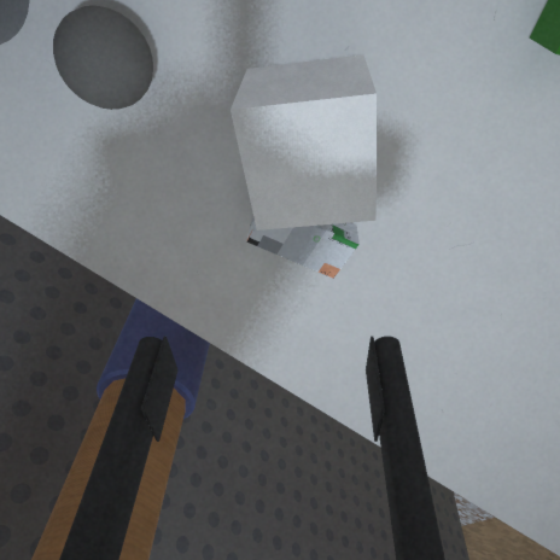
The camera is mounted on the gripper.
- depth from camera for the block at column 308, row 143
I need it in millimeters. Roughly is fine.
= 186
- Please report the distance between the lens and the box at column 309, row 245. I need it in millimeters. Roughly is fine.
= 268
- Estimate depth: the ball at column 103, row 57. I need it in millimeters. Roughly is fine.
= 189
